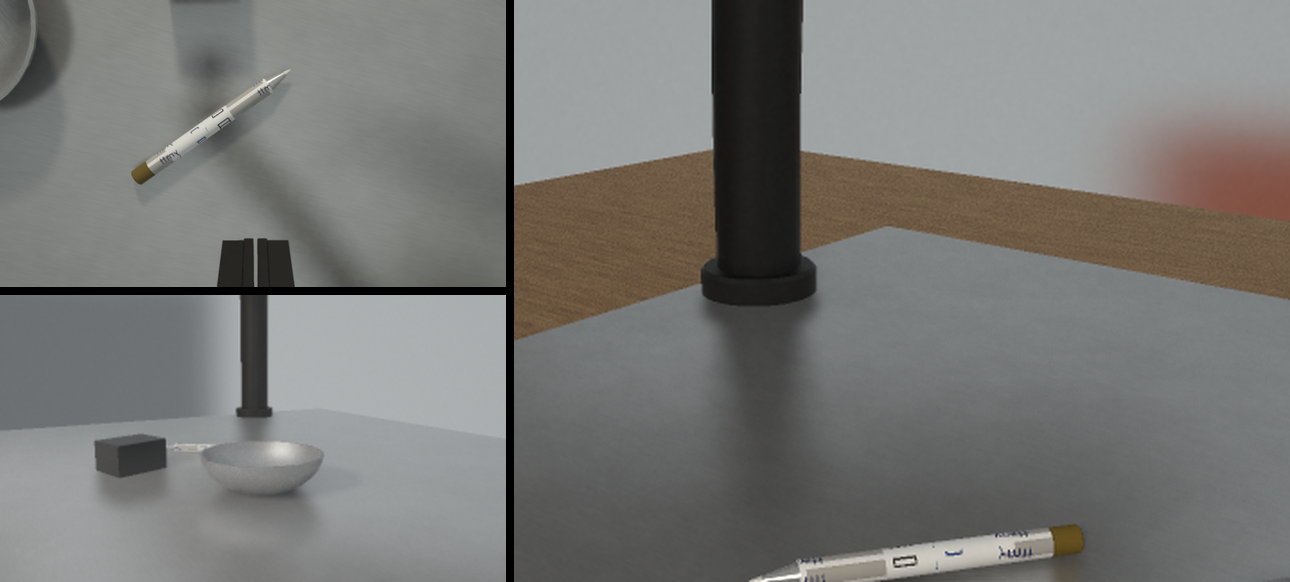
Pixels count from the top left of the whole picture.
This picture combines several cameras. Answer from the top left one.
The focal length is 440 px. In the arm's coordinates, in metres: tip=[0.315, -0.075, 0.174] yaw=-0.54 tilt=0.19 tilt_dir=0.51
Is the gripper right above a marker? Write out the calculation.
Marker: pixel (207, 127)
Where the gripper would land: (225, 136)
Error right in the image: about -0.014 m
Error up in the image: about 0.008 m
Image right, in the arm's axes = (cos(yaw), sin(yaw)) = (cos(-0.54), sin(-0.54)) = (0.858, -0.514)
Image up, in the arm's axes = (-sin(yaw), cos(yaw)) = (0.514, 0.858)
Move = error right * image right + error up * image up = -0.014 * (0.858, -0.514) + 0.008 * (0.514, 0.858) = (-0.008, 0.014) m
Goal = tip + move = (0.315, -0.075) + (-0.008, 0.014) = (0.307, -0.061) m
Distance to move = sqrt((-0.008)^2 + 0.014^2) = 0.016 m
Lined up (within 0.02 m)? 0.016 < 0.02, so yes
